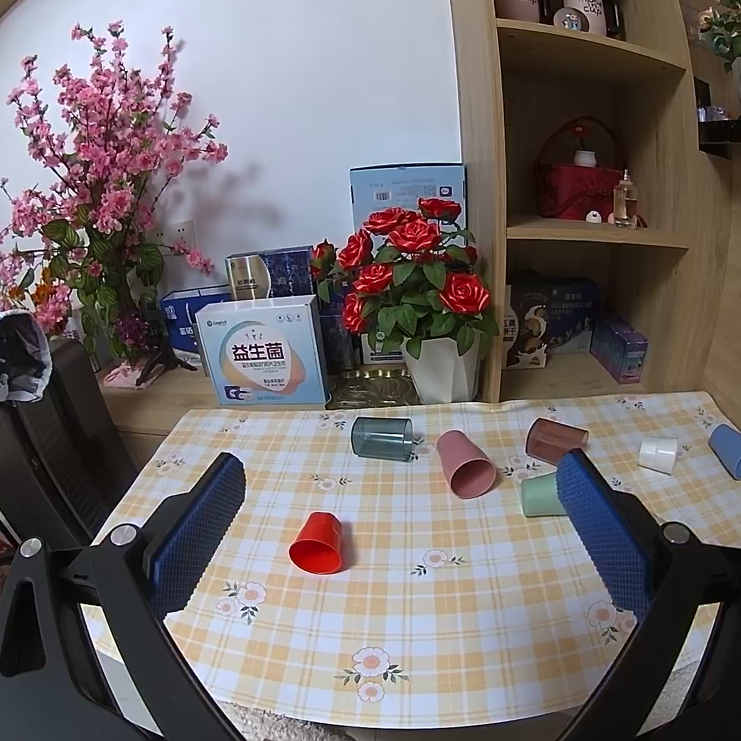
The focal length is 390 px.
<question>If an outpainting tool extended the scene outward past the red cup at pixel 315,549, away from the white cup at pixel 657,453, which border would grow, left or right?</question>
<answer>left</answer>
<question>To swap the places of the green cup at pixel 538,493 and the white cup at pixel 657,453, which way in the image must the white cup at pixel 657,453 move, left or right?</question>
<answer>left</answer>
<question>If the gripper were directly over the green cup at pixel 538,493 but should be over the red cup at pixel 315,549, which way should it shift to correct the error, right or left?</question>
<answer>left</answer>
